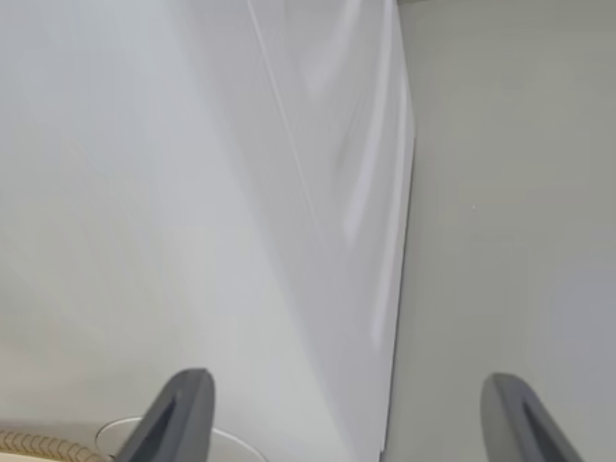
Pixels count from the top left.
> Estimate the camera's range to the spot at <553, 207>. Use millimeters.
588 millimeters
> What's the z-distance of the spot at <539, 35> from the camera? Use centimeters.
78.9 centimeters
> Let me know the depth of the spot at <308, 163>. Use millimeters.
309 millimeters
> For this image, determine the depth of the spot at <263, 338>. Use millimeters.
300 millimeters
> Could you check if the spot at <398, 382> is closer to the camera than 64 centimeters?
yes
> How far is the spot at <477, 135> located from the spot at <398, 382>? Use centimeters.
30.2 centimeters
